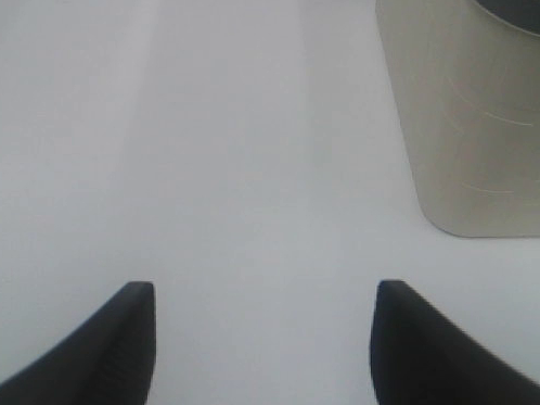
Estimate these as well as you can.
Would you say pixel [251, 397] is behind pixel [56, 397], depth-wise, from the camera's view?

yes

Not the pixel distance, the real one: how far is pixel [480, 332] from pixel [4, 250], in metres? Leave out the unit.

0.357

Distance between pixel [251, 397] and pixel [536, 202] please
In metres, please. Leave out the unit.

0.234

